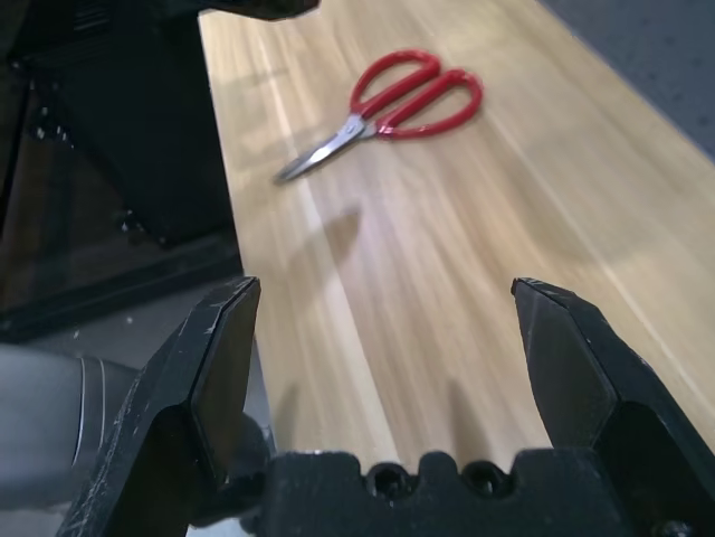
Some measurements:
- How far would I have to move to get from point <635, 132> to point <63, 179> in a straight line, in millimetres? No need to be exact.
- 1384 mm.
- How far would I have to move to get from point <437, 415> to point <399, 284> in a straight line, in millimetres? No need to be exact.
- 72 mm.
- How far would I have to move to get from point <657, 344> to point <151, 465> in a straight line, in millimetres? No need to be exact.
- 221 mm.
- Is point <657, 344> nearer the camera than point <63, 179> is? (yes/no)
- Yes.
- camera-to-point <635, 132> minus camera-to-point <399, 284>, in millimetres? No need to be exact.
- 40 mm.
- Estimate how far from the lens point <549, 198> is. I need it in millimetres. No need to be exact.
- 262 mm.
